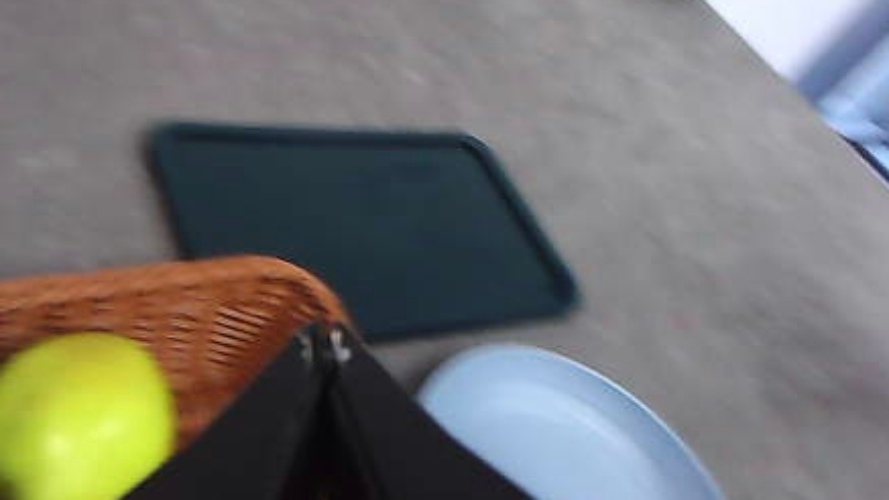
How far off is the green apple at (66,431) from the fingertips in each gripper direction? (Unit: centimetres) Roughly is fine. 9 left; 12 down; 14 forward
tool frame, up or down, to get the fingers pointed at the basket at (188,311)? down
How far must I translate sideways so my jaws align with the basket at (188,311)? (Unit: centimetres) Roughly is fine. 6 left
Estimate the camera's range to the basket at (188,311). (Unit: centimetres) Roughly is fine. 41
